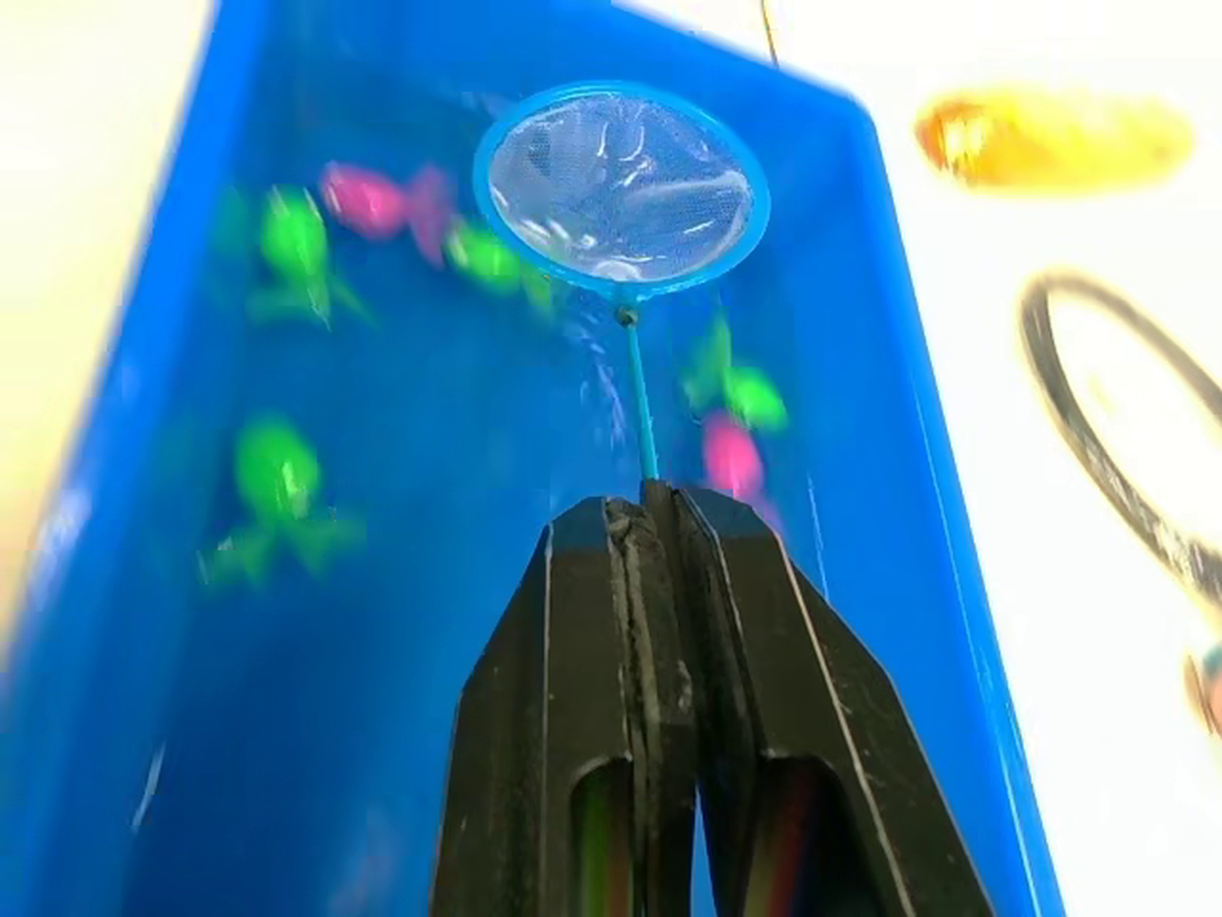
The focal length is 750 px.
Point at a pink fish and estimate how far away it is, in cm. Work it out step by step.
Position in the image: (363, 199)
Endpoints: (331, 212), (452, 217)
Apparent size = √((452 - 331)² + (217 - 212)²) = 121 px
Physical size ≈ 3.4 cm
Depth = focal length · physical size / apparent size = 750 · 3.4 / 121 = 21.1 cm
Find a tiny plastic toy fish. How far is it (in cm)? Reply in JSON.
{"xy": [277, 472], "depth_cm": 16.9}
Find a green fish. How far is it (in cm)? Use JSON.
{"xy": [294, 247], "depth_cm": 19.4}
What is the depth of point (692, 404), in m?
0.231
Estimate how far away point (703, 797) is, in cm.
6.7
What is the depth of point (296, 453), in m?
0.173
